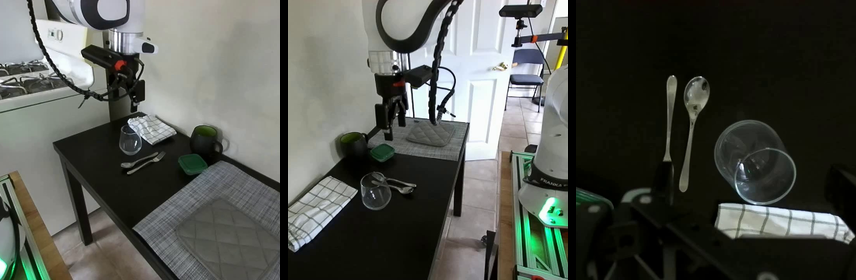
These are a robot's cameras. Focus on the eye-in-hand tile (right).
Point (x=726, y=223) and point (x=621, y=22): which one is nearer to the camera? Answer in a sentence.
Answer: Measured from the camera, the closer of point (x=726, y=223) and point (x=621, y=22) is point (x=621, y=22).
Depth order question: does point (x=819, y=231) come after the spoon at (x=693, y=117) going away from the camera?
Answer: yes
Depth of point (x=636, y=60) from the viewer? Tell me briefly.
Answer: Point (x=636, y=60) is at a depth of 14.0 in.
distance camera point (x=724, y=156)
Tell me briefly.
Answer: The photo places point (x=724, y=156) at a depth of 15.9 in.
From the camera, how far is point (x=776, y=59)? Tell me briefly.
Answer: The camera is separated from point (x=776, y=59) by 15.1 in.
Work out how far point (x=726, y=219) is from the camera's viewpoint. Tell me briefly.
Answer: Point (x=726, y=219) is at a depth of 17.6 in.
